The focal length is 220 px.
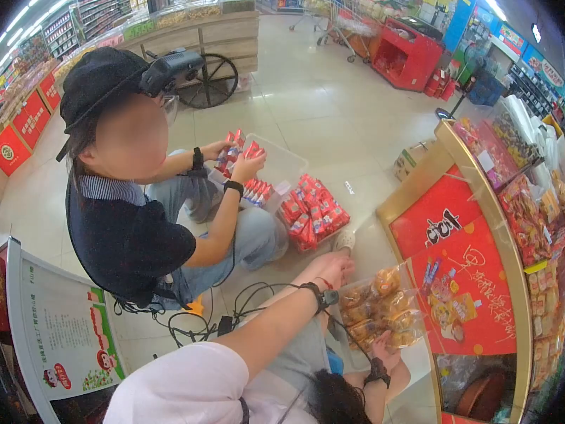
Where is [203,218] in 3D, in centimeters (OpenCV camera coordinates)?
(-42.3, 3.3, 110.4)

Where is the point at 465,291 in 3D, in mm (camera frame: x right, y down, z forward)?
(798, 348, 646)

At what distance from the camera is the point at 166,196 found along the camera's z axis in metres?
0.670

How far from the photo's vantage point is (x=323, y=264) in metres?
0.611

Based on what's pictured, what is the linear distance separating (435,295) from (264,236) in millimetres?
928

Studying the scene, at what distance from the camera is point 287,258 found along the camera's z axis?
1.039 metres

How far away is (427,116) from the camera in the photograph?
6.781 feet

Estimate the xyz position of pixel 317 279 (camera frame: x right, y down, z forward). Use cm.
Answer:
(8.7, 16.8, 52.0)

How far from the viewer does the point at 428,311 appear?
2.955 feet

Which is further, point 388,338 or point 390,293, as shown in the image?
point 390,293

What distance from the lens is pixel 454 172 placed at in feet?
2.040

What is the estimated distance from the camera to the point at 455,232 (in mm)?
699

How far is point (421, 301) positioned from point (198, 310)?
1.155 metres

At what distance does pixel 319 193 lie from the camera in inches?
42.49

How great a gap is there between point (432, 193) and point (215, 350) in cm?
100.7

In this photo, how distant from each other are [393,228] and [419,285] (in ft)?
1.232

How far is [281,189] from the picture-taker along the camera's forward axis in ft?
3.198

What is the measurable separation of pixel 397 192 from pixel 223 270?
1041mm

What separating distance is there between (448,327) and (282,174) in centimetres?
116.0
